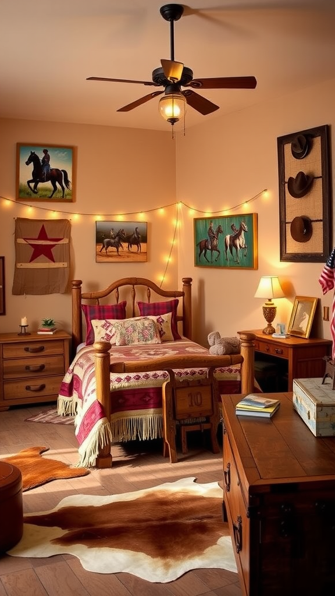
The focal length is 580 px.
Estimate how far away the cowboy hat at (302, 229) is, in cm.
485.9
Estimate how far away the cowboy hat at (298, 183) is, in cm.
484.8
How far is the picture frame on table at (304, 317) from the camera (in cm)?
482.8
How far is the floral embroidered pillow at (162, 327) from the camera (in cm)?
582.8
